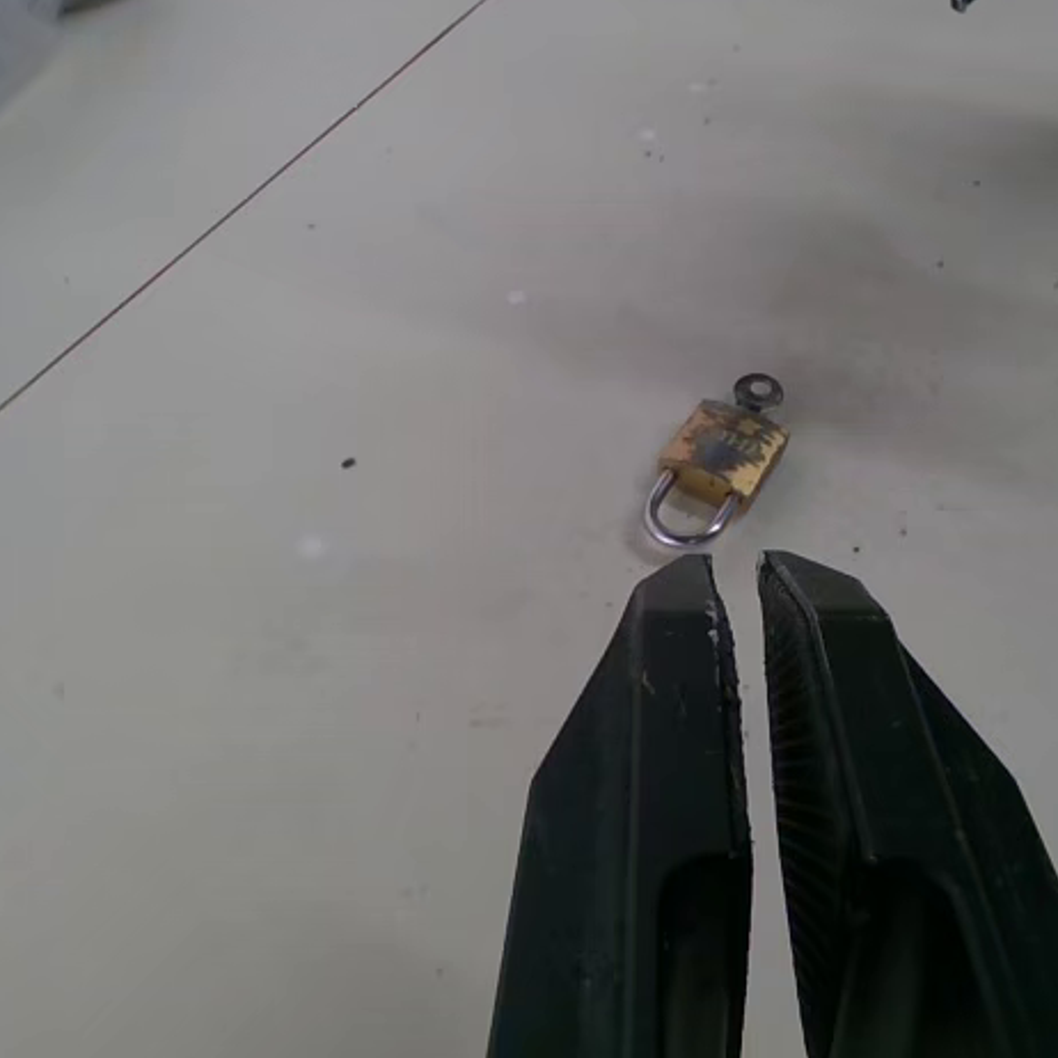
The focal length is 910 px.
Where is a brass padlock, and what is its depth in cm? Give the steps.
Location: (724, 452)
Endpoints: (678, 431), (759, 492)
Apparent size = sqrt((759 - 678)**2 + (492 - 431)**2) = 101 px
Real size ~ 2.4 cm
Depth = focal length * real size / apparent size = 910 * 2.4 / 101 = 21.6 cm
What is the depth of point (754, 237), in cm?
26.7
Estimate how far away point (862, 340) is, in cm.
24.2
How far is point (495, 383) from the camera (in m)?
0.231
